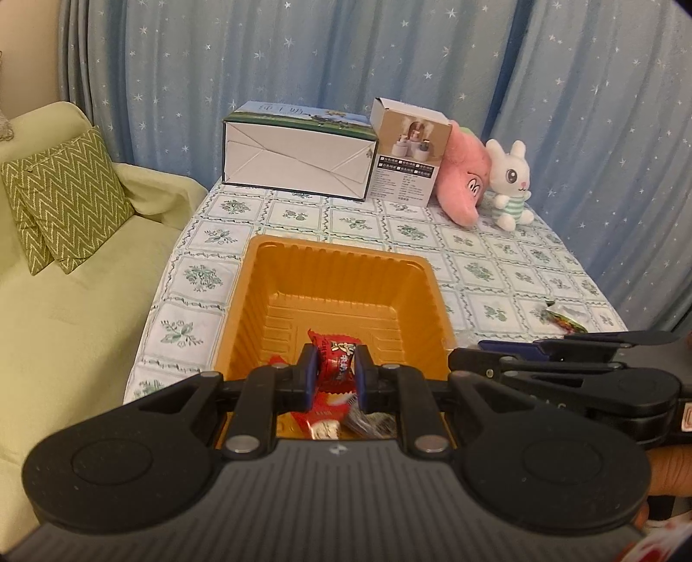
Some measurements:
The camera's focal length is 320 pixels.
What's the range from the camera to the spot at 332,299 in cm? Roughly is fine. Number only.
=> 40
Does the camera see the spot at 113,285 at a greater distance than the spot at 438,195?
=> yes
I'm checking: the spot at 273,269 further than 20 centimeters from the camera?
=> yes
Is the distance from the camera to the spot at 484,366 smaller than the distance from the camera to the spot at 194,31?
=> yes
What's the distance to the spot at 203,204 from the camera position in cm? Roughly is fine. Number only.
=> 50
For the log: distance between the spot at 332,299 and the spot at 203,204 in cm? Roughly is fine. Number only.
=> 29
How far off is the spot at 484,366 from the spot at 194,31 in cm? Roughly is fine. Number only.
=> 111
